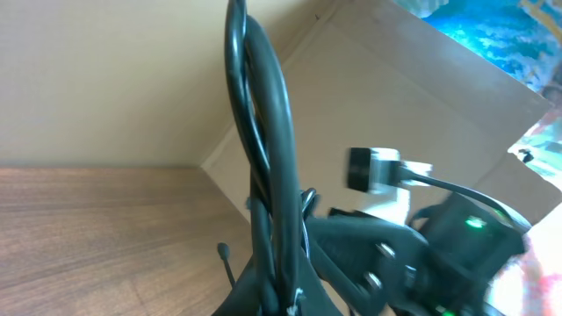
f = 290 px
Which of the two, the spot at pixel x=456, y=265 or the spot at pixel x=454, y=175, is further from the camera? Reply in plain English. I'd go with the spot at pixel x=454, y=175.
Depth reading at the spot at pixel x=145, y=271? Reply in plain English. Approximately 54 centimetres.
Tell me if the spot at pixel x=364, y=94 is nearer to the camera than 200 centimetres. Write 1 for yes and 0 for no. 1
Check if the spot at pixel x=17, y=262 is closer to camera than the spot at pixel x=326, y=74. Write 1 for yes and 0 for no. 1
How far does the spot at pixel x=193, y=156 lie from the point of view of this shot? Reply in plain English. It's about 96 centimetres away.
